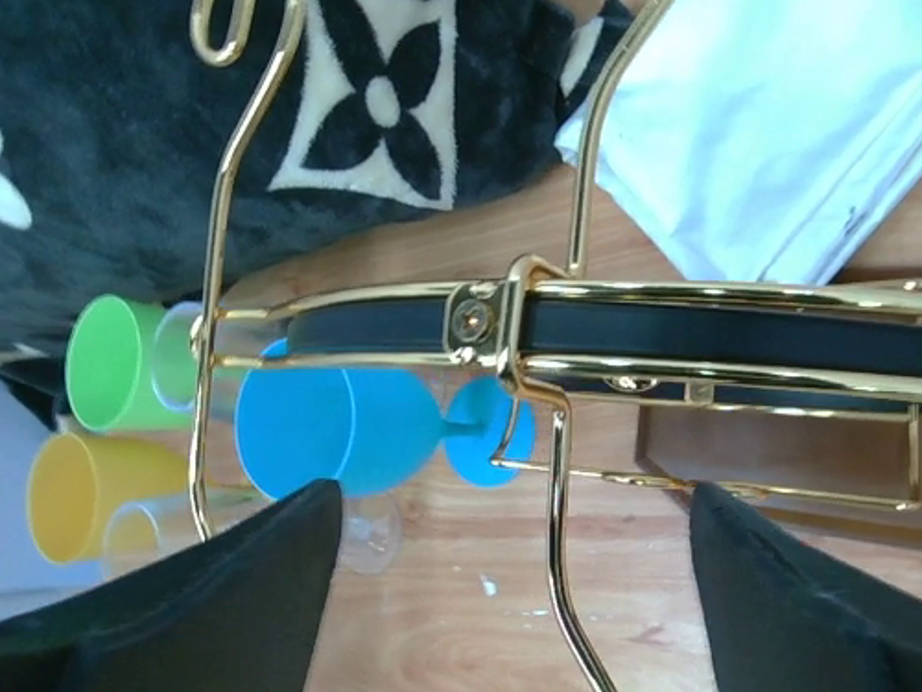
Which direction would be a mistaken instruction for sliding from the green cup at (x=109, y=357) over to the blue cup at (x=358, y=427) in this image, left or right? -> left
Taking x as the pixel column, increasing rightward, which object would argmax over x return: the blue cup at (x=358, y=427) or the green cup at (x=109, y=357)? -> the blue cup
